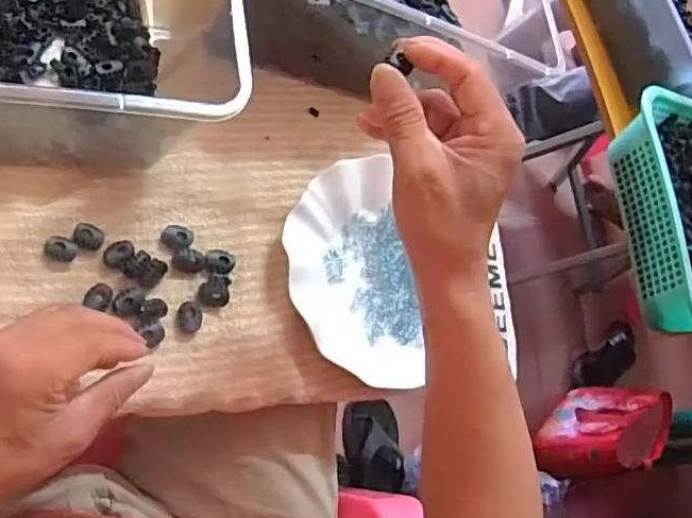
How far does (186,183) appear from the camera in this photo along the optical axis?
0.470 meters

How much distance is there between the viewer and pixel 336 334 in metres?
0.489

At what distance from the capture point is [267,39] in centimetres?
57.2

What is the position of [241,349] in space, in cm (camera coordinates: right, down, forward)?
(-7.2, 6.4, 45.7)

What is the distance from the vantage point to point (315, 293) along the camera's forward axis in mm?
490

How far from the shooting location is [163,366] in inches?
16.84

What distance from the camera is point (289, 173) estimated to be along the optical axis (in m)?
0.521

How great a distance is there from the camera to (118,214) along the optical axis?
1.432 ft

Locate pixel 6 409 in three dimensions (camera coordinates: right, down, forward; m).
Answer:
(-0.165, 0.079, 0.290)

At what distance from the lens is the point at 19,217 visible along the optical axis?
39.7 cm

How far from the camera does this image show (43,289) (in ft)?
1.309
